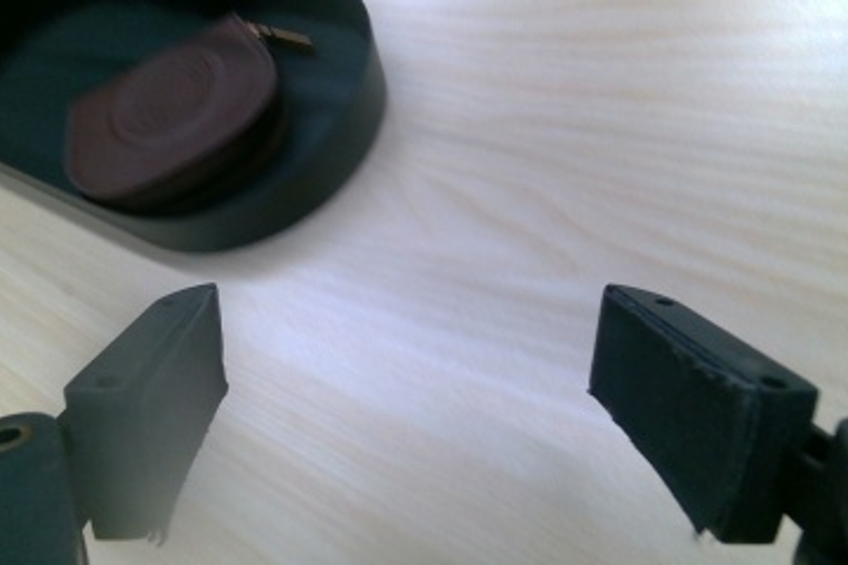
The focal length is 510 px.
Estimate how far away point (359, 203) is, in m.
0.216
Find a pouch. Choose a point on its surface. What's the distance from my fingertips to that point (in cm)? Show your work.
Where the fingertips would meet: at (402, 312), depth ≈ 11.2 cm
Pouch: at (170, 111), depth ≈ 22.5 cm
Forward = object depth − fingertip depth = 22.5 − 11.2 = 11.3 cm
Right of the fingertips ≈ -9.3 cm
Down from the fingertips ≈ -8.2 cm
Straight-line distance = √(forward² + right² + down²) = √(11.3² + (-9.3)² + (-8.2)²) = 16.8 cm
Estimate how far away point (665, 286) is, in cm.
17.0
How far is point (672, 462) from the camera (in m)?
0.079
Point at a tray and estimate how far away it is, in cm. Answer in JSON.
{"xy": [253, 222], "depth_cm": 20.7}
